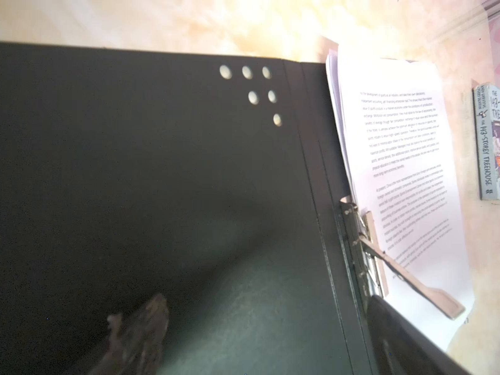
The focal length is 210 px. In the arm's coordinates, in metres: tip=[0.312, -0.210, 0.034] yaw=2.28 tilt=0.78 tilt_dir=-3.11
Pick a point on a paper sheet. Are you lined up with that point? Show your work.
Paper sheet: pixel (393, 133)
Where the gripper would land, going straight down: (235, 289)
Gap right in the image ≈ 0.177 m
Gap up in the image ≈ 0.116 m
Image right, in the arm's axes = (cos(yaw), sin(yaw)) = (cos(2.28), sin(2.28)) = (-0.651, 0.759)
Image up, in the arm's axes = (-sin(yaw), cos(yaw)) = (-0.759, -0.651)
Move = gap right × image right + gap up × image up = 0.177 × (-0.651, 0.759) + 0.116 × (-0.759, -0.651) = (-0.203, 0.059) m
Goal = tip + move = (0.312, -0.210) + (-0.203, 0.059) = (0.109, -0.151) m
Distance to move = √((-0.203)² + 0.059²) = 0.211 m
Lined up (within 0.02 m)? 0.211 ≥ 0.02, so no
